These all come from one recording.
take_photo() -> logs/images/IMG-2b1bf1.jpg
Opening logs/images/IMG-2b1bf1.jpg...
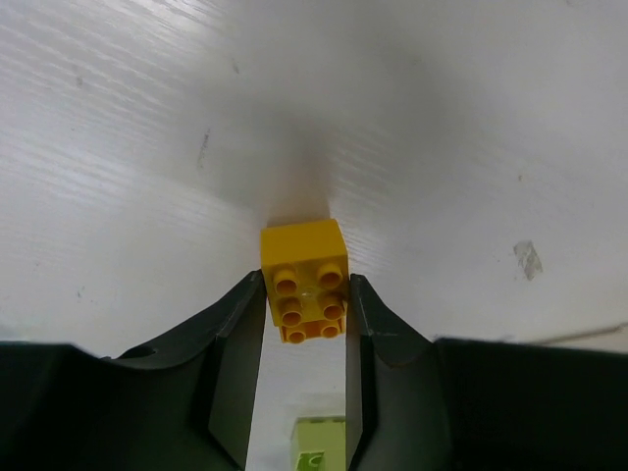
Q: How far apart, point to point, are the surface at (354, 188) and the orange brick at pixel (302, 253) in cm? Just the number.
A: 4.3
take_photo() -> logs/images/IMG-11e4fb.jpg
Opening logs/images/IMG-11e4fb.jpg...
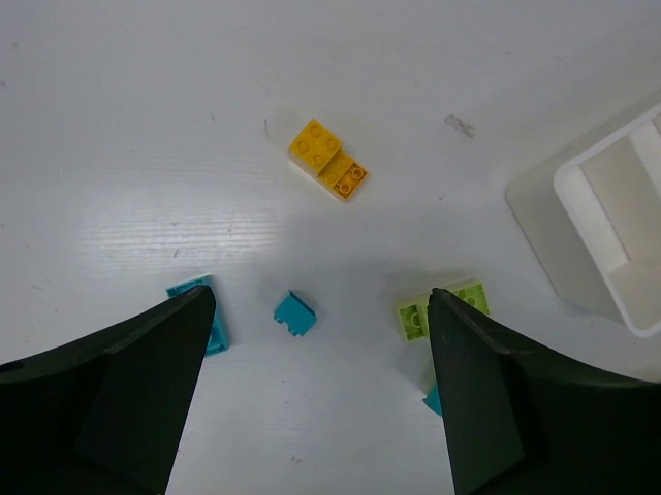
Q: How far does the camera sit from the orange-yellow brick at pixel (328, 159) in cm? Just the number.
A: 31.7
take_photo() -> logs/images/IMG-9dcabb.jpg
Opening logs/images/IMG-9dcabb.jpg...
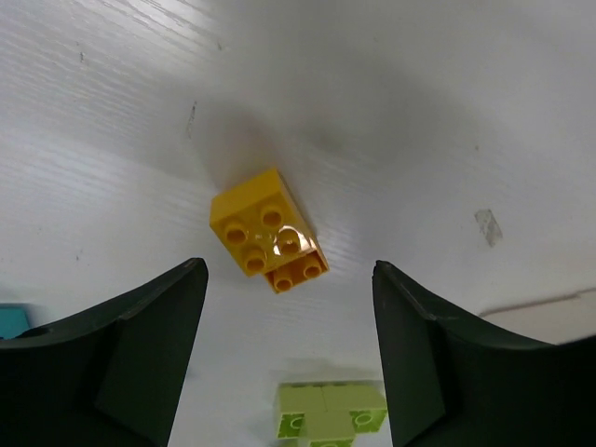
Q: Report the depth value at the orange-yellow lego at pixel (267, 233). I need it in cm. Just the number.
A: 14.7
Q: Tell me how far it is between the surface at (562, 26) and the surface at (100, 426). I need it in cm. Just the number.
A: 22.0
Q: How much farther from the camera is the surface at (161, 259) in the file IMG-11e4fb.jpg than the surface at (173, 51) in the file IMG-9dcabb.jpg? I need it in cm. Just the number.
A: 20.2
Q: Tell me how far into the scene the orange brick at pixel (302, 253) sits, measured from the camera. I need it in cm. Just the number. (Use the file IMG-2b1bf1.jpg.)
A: 14.1
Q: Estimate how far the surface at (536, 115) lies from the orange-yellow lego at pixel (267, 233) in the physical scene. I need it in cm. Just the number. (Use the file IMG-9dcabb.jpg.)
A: 14.7
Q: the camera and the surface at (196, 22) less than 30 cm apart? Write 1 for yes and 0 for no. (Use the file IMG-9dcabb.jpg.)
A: 1
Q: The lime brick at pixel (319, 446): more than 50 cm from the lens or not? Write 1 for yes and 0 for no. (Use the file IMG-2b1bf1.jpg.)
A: 0
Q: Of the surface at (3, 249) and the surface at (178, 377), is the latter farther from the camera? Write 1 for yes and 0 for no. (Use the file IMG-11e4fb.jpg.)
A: 0
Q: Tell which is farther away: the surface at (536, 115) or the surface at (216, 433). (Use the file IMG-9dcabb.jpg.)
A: surface at (216, 433)
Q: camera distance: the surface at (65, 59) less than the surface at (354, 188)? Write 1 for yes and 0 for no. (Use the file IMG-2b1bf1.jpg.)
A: 1
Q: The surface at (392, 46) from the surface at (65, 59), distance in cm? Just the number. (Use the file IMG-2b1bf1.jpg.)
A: 11.1
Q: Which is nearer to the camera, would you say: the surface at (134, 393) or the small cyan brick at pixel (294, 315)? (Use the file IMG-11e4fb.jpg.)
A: surface at (134, 393)
